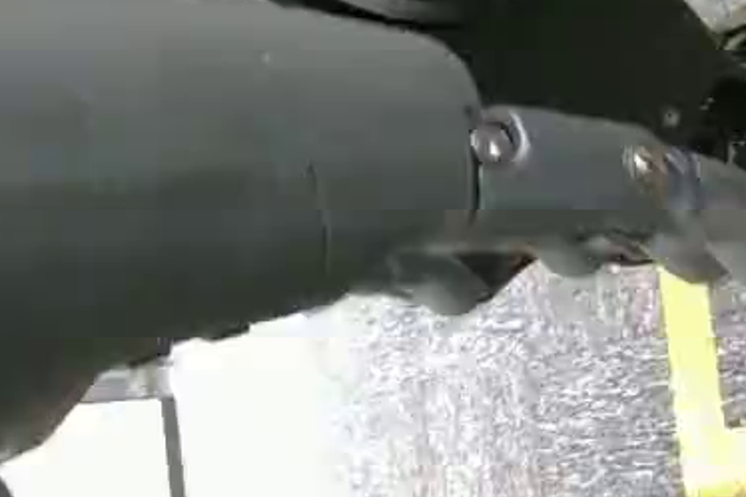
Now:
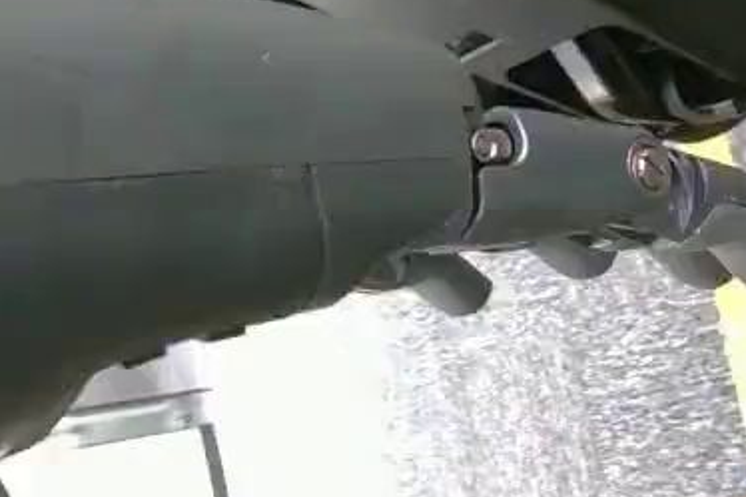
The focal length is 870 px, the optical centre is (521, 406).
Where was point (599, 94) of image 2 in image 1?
hidden
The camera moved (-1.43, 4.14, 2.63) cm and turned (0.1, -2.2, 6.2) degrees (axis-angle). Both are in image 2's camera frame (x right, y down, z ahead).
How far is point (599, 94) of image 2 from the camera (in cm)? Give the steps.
Same point in image 1: hidden, so can't triangulate
Depth by eye ≈ 30.8 cm
